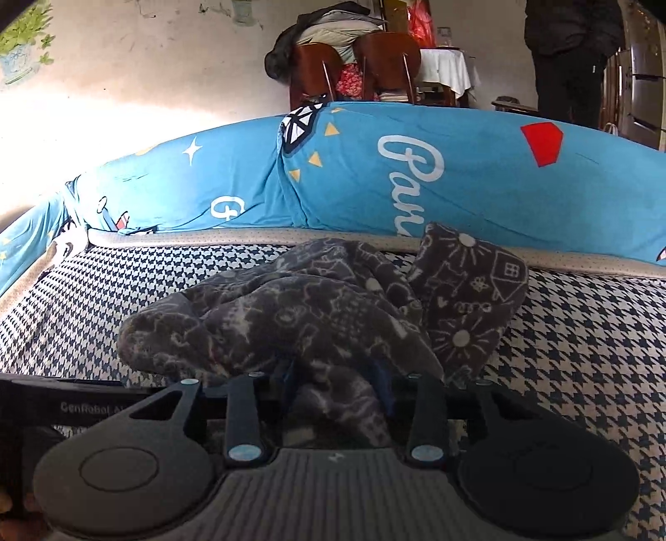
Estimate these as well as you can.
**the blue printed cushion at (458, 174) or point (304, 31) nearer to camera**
blue printed cushion at (458, 174)

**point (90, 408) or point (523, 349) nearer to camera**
point (90, 408)

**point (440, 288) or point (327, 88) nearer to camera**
point (440, 288)

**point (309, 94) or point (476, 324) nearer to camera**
point (476, 324)

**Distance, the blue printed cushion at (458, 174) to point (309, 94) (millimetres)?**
1538

